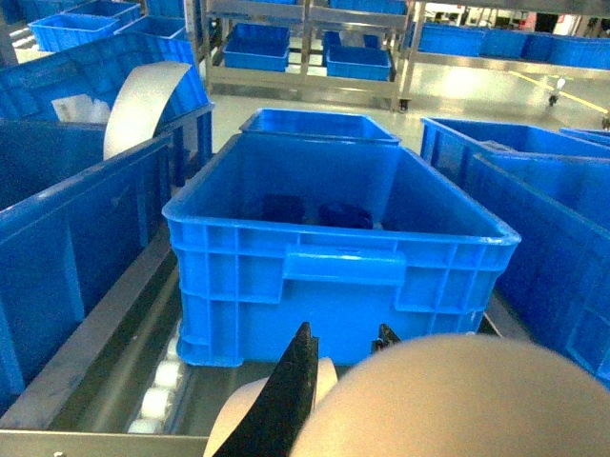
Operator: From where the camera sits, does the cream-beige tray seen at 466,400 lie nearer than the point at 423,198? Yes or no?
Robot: yes
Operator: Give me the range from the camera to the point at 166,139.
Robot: approx. 64.0cm
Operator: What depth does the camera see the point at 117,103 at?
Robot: approx. 56.8cm
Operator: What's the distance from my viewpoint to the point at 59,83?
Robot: approx. 69.7cm
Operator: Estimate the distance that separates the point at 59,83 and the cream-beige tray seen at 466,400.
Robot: approx. 86.4cm
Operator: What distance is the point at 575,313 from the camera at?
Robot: approx. 41.6cm
